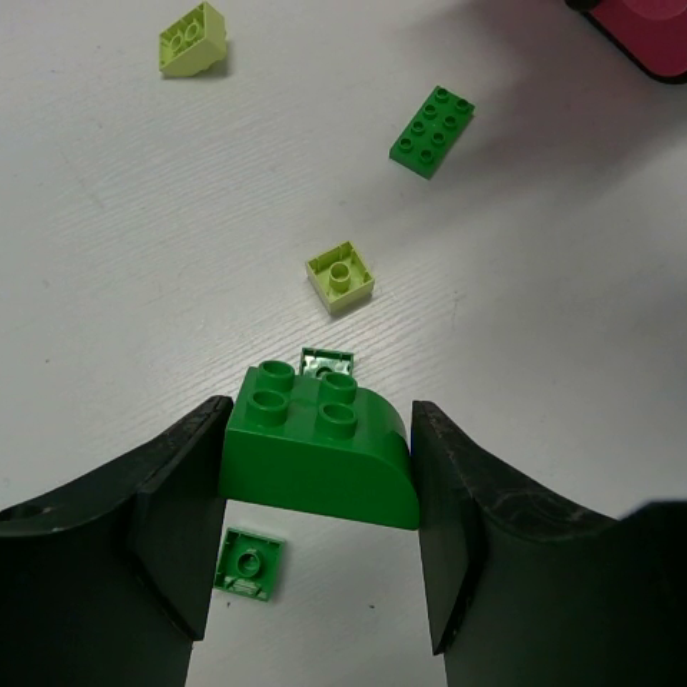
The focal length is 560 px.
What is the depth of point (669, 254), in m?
0.374
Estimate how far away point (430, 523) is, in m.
0.081
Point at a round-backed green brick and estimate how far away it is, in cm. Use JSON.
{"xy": [318, 451], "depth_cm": 12.0}
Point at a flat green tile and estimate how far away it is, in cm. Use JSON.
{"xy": [248, 560], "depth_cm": 31.0}
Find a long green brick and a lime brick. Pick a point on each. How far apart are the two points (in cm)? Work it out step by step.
Long green brick: at (434, 130), depth: about 38.6 cm
Lime brick: at (342, 278), depth: about 35.6 cm
Gap across the image: about 12.3 cm
Depth gap = 38.6 - 35.6 = 3.0 cm
Distance = sqrt(gap across the image^2 + depth gap^2) = sqrt(12.3^2 + 3.0^2) = 12.7 cm
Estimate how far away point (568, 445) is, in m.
0.341
